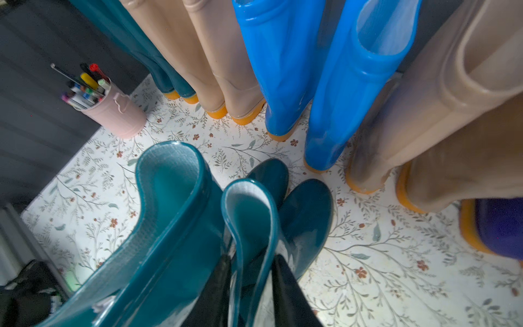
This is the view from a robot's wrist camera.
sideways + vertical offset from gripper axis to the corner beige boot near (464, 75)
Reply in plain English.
Aligning the claw with the corner beige boot near (464, 75) in the gripper's frame takes 11.9 centimetres right and 8.1 centimetres up.
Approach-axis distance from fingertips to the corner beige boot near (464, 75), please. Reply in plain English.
The corner beige boot near (464, 75) lies ahead of the gripper tips, along the gripper axis, by 5.2 centimetres.
